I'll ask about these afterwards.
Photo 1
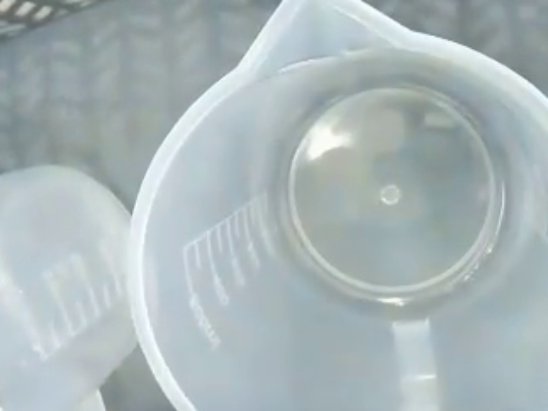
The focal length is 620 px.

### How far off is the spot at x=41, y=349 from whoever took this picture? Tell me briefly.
About 15.6 centimeters from the camera.

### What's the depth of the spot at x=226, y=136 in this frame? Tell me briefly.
About 13.6 centimeters.

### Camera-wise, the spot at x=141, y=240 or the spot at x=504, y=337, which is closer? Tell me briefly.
The nearer one is the spot at x=141, y=240.

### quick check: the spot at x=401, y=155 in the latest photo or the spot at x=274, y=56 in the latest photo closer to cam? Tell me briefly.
The spot at x=274, y=56 in the latest photo is nearer the lens.

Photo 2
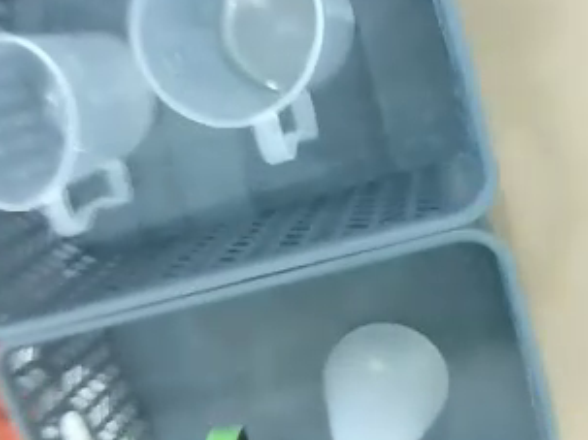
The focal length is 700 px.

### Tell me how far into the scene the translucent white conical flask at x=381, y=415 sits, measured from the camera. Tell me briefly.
38.6 centimeters, roughly.

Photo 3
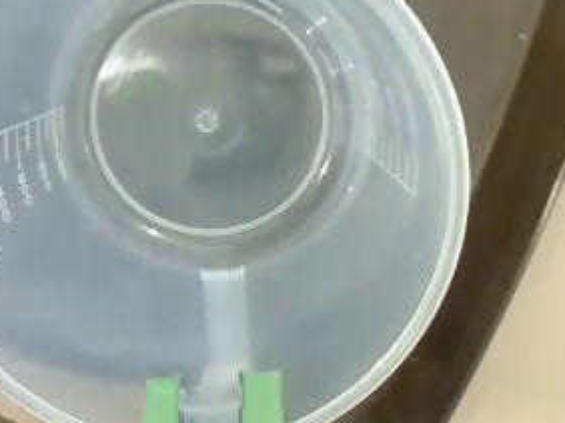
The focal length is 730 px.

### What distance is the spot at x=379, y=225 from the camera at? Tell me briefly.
15.6 centimeters.

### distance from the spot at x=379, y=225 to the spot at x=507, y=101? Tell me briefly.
Looks like 12.6 centimeters.

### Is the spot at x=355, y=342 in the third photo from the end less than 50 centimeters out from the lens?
Yes.

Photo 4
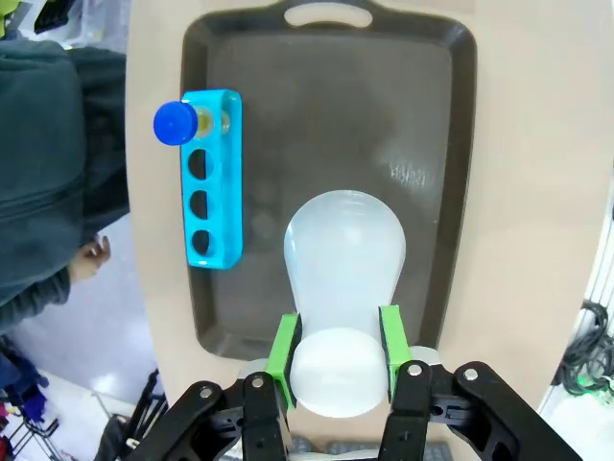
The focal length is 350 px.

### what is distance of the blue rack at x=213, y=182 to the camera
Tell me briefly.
Its depth is about 30.7 centimeters.

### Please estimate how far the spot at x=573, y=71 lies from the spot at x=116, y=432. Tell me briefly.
258.4 centimeters or so.

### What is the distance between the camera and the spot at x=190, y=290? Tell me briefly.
It's roughly 37.6 centimeters from the lens.

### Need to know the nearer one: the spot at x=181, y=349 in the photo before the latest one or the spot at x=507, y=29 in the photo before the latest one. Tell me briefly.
That would be the spot at x=181, y=349 in the photo before the latest one.

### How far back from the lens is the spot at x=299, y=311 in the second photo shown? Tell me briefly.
Approximately 47.4 centimeters.

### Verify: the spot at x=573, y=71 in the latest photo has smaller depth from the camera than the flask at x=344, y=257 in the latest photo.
No.

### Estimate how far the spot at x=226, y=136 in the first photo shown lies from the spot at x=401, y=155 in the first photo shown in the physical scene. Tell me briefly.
Just about 9.5 centimeters.

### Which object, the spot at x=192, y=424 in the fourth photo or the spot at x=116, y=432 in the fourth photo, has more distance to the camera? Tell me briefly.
The spot at x=116, y=432 in the fourth photo is the more distant one.

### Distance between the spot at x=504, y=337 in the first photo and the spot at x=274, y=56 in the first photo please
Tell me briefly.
I get 10.0 centimeters.

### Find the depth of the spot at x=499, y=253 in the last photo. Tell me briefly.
Its depth is about 35.9 centimeters.

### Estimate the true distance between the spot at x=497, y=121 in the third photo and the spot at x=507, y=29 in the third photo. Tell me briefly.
Close to 3.3 centimeters.

